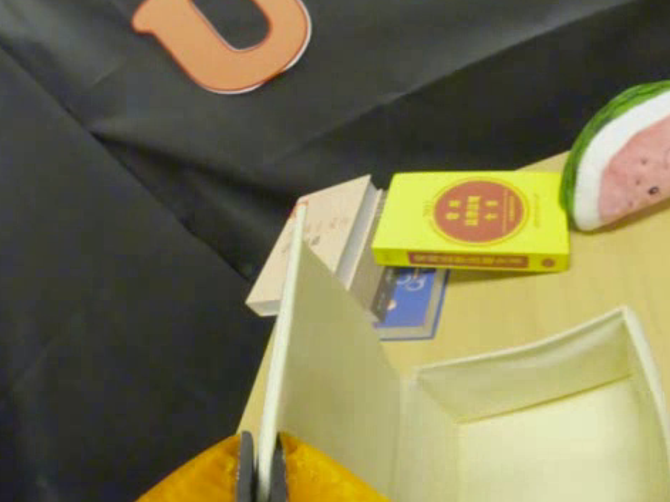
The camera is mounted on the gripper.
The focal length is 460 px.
The actual distance between the yellow book at (477, 221) and the watermelon-slice plush at (655, 157) is close to 28 cm.
Of the spot at pixel (602, 320) and the cream storage box at (562, 448), the shallower in depth is the spot at pixel (602, 320).
Comparing the watermelon-slice plush at (655, 157) with the yellow book at (477, 221), the object at greater depth is the yellow book.
The spot at pixel (219, 246) appears at a camera distance of 112 cm.
The z-distance from the camera to the spot at pixel (424, 83) is 78 cm.
The spot at pixel (484, 452) appears at a camera distance of 40 cm.
Seen from the camera, the spot at pixel (613, 196) lies at a depth of 52 cm.
